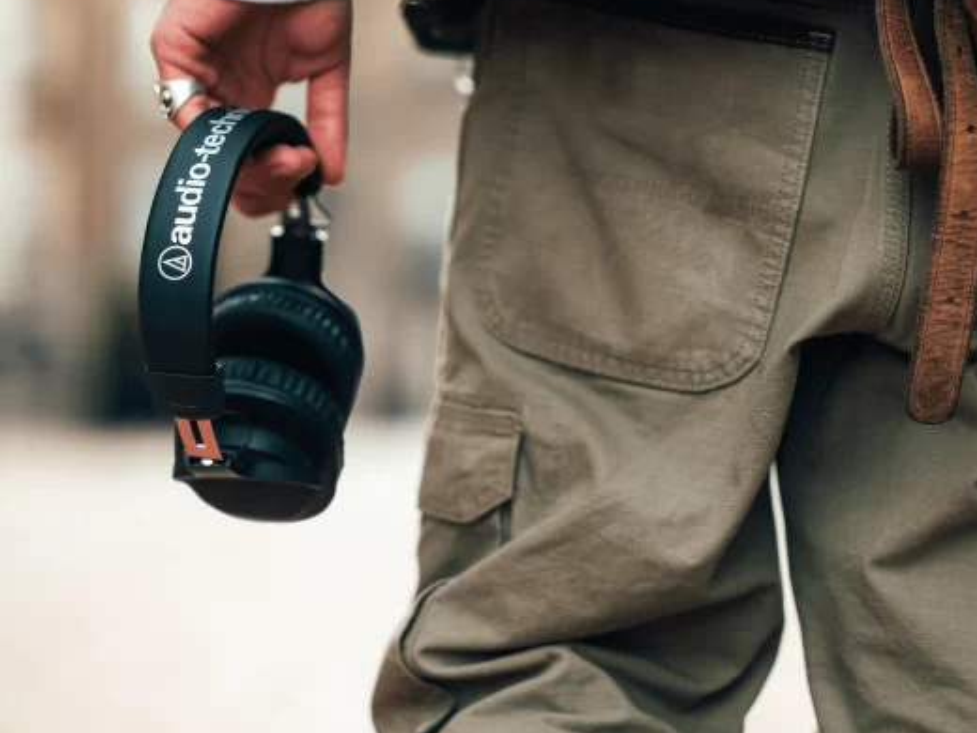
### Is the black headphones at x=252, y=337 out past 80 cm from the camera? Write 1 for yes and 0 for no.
1

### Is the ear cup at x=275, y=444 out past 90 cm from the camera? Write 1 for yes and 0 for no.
1

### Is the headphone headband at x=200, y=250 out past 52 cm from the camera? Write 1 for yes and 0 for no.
1

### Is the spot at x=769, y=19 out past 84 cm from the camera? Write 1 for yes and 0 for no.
1

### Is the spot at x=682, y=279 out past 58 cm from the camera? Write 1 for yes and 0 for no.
1

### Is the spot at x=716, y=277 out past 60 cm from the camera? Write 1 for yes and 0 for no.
1

